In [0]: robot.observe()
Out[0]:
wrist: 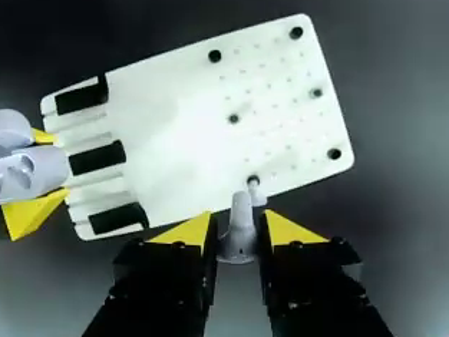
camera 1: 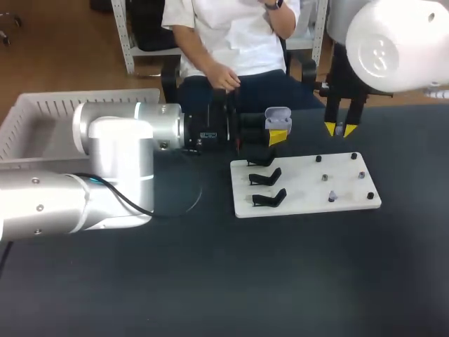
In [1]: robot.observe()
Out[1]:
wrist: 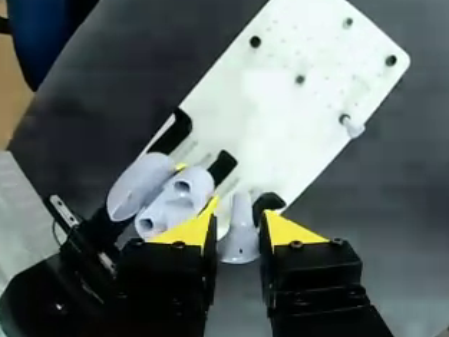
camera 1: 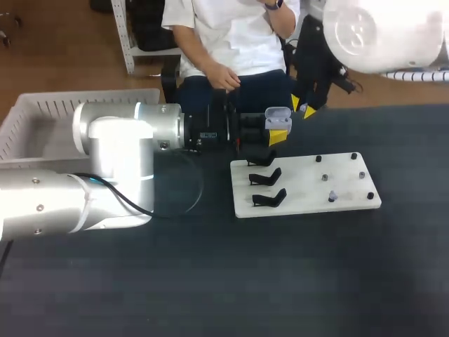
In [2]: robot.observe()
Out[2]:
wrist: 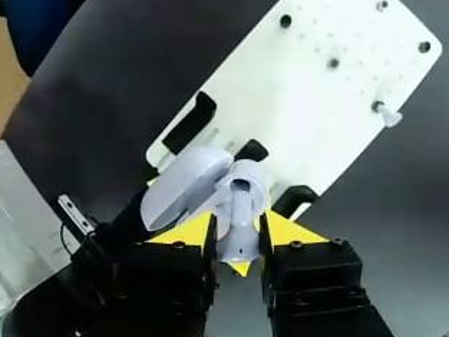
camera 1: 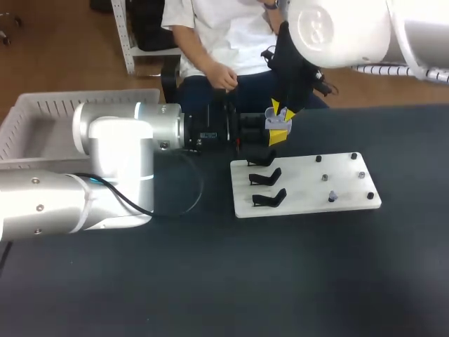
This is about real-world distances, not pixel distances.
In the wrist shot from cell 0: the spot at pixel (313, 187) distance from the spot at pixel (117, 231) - 20 cm
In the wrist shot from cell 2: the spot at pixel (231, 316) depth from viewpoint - 35 cm
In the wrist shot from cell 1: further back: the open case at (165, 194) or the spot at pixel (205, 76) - the spot at pixel (205, 76)
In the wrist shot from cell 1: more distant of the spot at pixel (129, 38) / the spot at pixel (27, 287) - the spot at pixel (129, 38)
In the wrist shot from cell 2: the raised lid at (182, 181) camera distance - 12 cm
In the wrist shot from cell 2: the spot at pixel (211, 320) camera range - 36 cm
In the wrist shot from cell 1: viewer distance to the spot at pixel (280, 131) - 31 cm
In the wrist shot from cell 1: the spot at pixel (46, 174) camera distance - 40 cm
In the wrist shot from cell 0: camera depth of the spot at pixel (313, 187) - 29 cm
